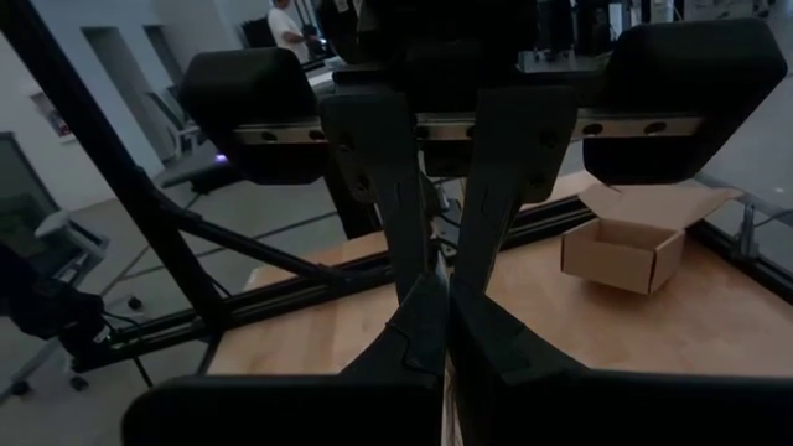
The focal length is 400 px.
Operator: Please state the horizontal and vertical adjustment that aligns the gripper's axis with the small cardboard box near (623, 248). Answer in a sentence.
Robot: You'd move 235 mm right and 123 mm down.
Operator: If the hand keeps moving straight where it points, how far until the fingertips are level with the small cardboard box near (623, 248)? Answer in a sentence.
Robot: That'd be 309 mm.
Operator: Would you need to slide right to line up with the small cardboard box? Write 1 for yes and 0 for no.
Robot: 1
